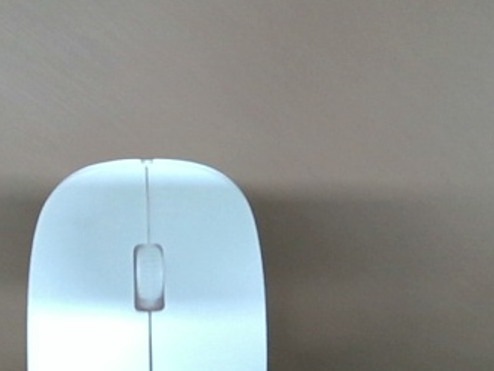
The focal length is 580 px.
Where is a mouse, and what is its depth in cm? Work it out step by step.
Position in the image: (147, 293)
Edge pixels: (27, 356), (265, 356)
Apparent size = 265 − 27 = 238 px
True size ≈ 5.8 cm
Depth = focal length × true size ÷ apparent size = 580 × 5.8 ÷ 238 = 14.1 cm
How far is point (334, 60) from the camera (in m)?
0.196
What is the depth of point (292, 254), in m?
0.202
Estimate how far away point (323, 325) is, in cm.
20.6
